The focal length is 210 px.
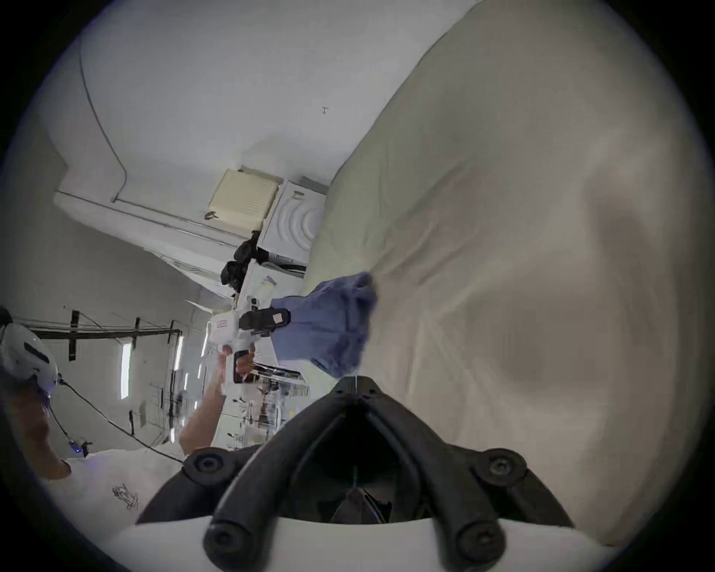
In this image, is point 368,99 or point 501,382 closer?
point 501,382

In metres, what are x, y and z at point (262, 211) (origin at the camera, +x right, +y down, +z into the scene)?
(-0.693, -0.547, 1.381)

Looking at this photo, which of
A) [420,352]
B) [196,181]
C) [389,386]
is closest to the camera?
[420,352]

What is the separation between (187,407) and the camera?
3148mm

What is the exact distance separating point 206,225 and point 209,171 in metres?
0.611

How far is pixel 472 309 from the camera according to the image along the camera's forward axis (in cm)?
15.5

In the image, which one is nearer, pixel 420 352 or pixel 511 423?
pixel 511 423

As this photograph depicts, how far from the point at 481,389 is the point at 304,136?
1.456m

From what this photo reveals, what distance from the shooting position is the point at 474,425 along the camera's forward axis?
118 mm

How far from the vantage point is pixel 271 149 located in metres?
1.208

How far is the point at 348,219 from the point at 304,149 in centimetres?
98.1

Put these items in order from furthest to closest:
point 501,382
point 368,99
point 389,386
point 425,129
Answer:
point 368,99, point 425,129, point 389,386, point 501,382

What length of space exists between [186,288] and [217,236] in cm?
324.5

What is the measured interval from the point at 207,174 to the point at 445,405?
2.263 m

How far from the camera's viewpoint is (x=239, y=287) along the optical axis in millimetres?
1172

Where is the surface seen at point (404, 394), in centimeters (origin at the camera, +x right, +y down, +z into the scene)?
(4.9, 11.4, 20.1)

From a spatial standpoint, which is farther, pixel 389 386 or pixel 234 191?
pixel 234 191

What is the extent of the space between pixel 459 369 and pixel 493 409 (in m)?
0.045

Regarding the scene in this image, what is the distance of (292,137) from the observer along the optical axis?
1.099 m

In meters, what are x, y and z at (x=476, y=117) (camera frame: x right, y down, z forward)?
(0.149, -0.212, 0.181)

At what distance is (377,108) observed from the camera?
0.828 metres

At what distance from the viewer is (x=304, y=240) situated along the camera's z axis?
1.327 m

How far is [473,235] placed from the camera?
6.66 inches
